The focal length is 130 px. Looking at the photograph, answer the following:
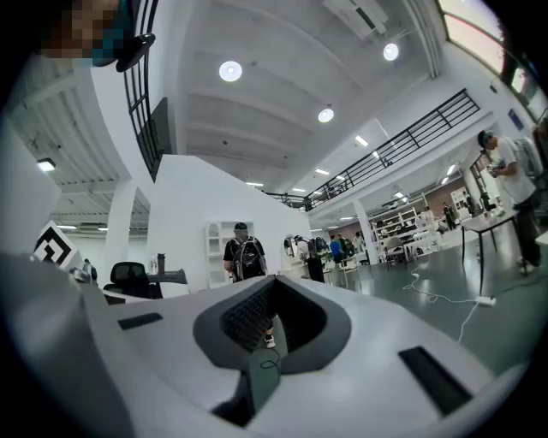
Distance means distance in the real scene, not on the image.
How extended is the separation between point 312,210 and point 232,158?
4.951 meters

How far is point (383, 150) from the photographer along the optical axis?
11.590ft

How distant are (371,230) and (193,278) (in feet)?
16.997

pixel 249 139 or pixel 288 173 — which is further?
pixel 288 173

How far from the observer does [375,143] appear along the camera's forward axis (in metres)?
5.477

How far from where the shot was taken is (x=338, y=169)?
7.753 meters

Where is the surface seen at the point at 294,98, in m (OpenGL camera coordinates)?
(0.719, 4.444, -3.935)

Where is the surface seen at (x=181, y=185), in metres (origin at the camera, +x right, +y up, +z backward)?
(-2.046, 0.644, -2.414)

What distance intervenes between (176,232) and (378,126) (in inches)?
329.49

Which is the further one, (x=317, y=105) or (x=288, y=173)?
(x=288, y=173)

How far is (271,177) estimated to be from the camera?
335.52 inches

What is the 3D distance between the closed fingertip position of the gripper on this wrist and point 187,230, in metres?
2.678

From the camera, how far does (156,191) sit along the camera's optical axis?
2110mm

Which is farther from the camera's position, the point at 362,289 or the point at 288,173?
the point at 288,173

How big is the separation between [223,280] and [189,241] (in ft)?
3.143

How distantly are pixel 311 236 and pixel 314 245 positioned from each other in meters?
1.345

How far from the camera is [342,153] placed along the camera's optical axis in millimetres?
6336

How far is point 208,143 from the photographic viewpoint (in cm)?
513.6

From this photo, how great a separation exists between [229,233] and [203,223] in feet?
1.802

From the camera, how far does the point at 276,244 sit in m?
3.125

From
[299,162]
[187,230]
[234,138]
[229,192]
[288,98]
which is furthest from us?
[299,162]

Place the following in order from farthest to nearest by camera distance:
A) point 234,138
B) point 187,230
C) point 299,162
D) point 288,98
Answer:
point 299,162 > point 234,138 > point 288,98 > point 187,230

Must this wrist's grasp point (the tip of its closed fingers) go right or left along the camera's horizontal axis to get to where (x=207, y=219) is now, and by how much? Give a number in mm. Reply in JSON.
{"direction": "left", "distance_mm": 1383}

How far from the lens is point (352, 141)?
18.016 feet

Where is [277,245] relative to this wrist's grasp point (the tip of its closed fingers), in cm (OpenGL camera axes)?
(4.9, -69.5, -302.6)

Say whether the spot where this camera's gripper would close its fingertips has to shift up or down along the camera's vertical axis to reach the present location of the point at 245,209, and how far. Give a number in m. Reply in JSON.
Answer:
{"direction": "up", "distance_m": 0.187}

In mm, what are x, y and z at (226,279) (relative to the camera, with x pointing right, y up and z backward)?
(-921, -1199, -2167)
